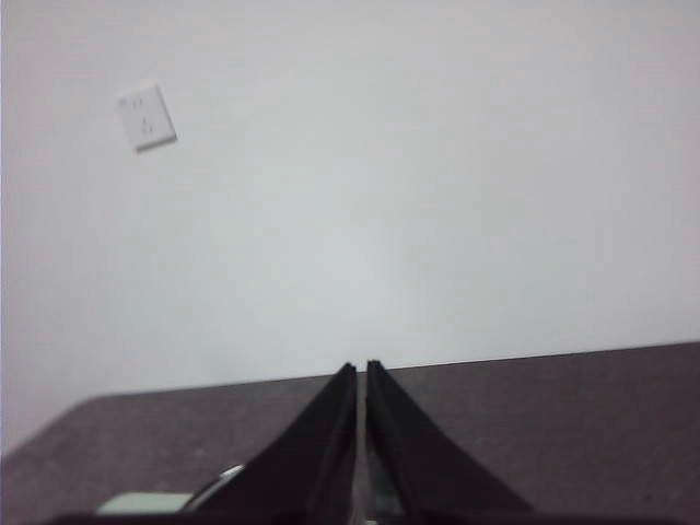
What distance separates the spot at pixel column 476, row 384 from the camera? In mm, please. Tell me briefly.
The depth is 747 millimetres.
What distance separates the spot at pixel column 138, row 290 from the camera? In mm, please. Tell me briefly.
The depth is 952 millimetres.
What distance separates the spot at pixel column 63, row 233 from the camera? In mm, please. Tell me briefly.
The depth is 956 millimetres.
What distance separates the spot at pixel column 674, row 19 from the camera? In mm, please. Tell me briefly.
The depth is 618 millimetres.
What distance separates the spot at pixel column 467, row 422 from the camera? In mm, please. Tell me briefly.
The depth is 666 millimetres.
